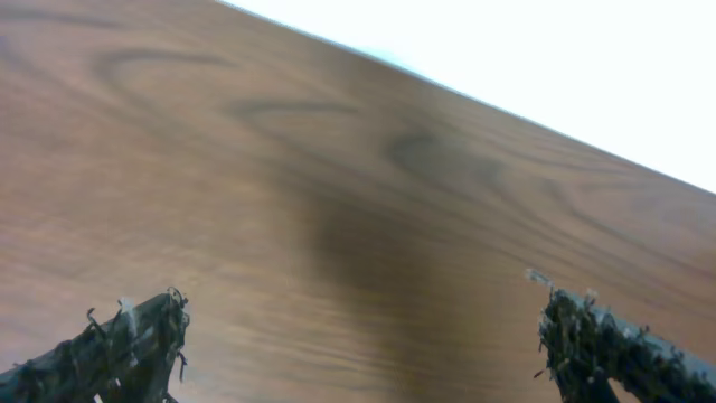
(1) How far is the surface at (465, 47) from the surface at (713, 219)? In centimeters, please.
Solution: My estimate is 36.6 cm.
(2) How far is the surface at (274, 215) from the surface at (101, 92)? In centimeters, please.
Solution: My estimate is 15.9 cm.
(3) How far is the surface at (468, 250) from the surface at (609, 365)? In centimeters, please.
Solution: My estimate is 25.0 cm.
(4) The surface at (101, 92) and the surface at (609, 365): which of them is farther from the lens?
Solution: The surface at (101, 92), I'd say.
